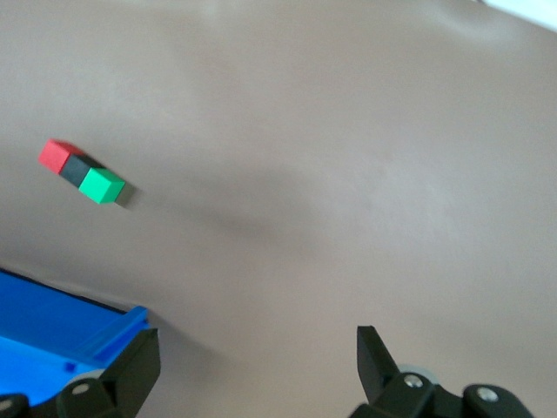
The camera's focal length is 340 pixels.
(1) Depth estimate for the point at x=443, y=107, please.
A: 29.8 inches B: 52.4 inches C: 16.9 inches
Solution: C: 16.9 inches
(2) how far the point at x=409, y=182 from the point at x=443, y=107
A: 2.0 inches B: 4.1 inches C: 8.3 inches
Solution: B: 4.1 inches
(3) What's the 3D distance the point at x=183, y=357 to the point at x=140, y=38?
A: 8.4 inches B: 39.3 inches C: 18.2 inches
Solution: C: 18.2 inches
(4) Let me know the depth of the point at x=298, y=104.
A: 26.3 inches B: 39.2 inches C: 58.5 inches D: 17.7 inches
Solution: D: 17.7 inches
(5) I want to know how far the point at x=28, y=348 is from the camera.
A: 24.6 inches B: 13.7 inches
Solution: B: 13.7 inches
